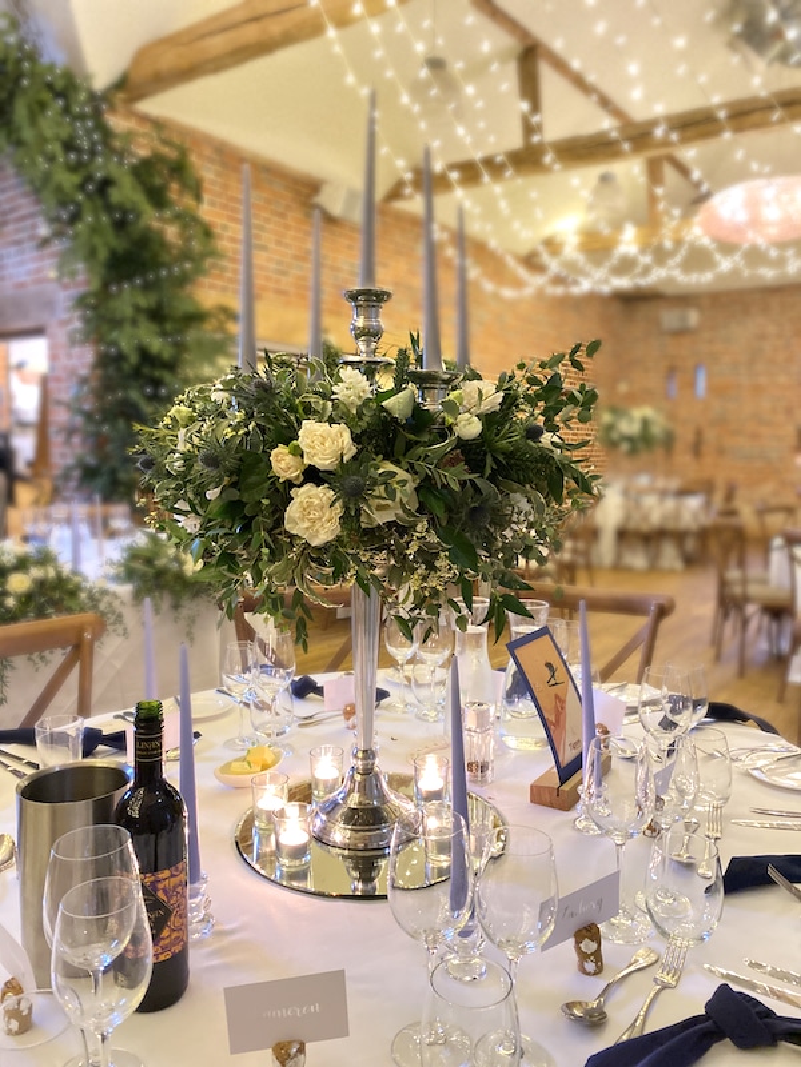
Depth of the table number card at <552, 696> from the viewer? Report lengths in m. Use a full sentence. The table number card at <552, 696> lies at roughly 1.57 m from the camera.
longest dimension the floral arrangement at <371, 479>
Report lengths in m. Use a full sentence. The object referred to as the floral arrangement at <371, 479> is roughly 0.45 m long.
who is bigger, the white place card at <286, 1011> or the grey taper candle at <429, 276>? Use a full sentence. Going by longest dimension, the larger of the white place card at <286, 1011> and the grey taper candle at <429, 276> is the grey taper candle.
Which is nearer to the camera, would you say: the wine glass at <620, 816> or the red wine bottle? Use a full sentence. Between the wine glass at <620, 816> and the red wine bottle, the one closer to the camera is the red wine bottle.
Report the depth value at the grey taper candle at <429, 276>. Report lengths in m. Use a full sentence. From where the picture was taken, the grey taper candle at <429, 276> is about 1.50 m away.
